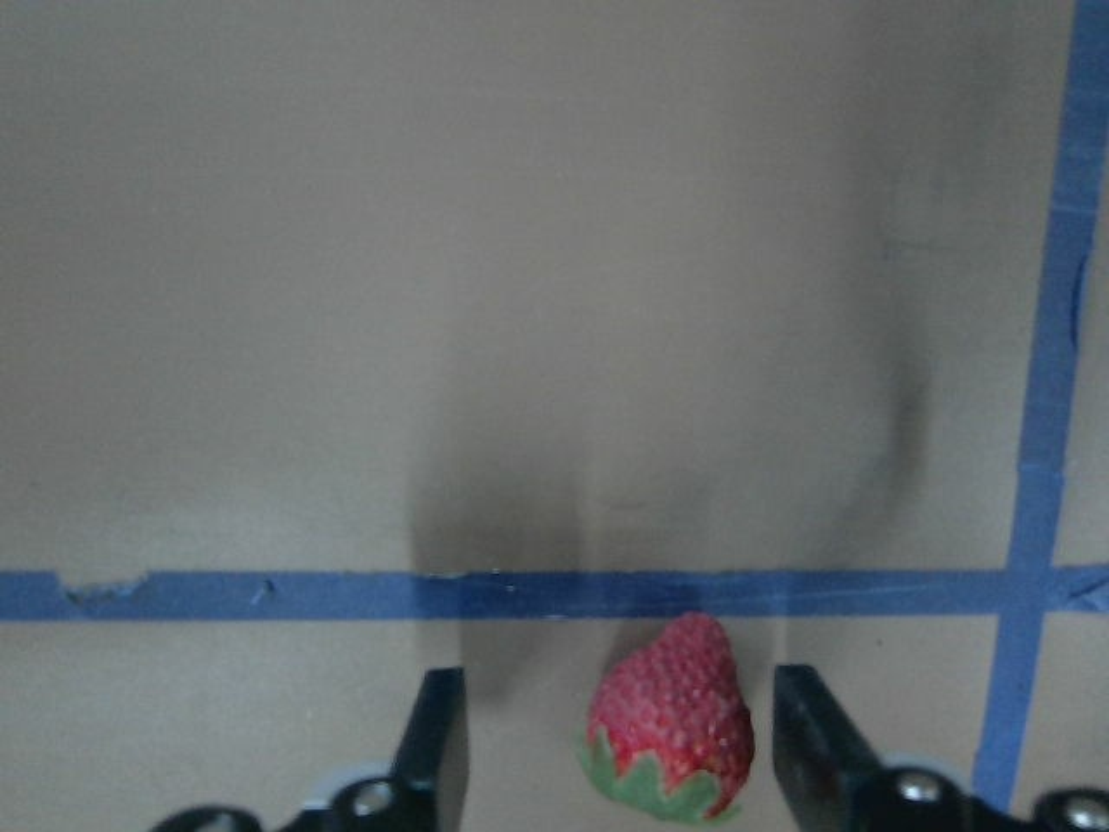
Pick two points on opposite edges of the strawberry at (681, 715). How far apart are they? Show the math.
Physical size ≈ 2.8 cm
Edges: (598, 688), (753, 740)
Apparent size = √((753 - 598)² + (740 - 688)²) = 163 px
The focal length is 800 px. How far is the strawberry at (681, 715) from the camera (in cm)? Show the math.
Distance from the camera = focal length × physical size / apparent size = 800 × 2.8 / 163 = 13.7 cm
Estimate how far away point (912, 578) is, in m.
0.163
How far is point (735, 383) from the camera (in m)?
0.153
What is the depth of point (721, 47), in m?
0.142
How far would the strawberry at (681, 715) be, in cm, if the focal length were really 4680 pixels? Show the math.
Distance from the camera = focal length × physical size / apparent size = 4680 × 2.8 / 163 = 80.4 cm
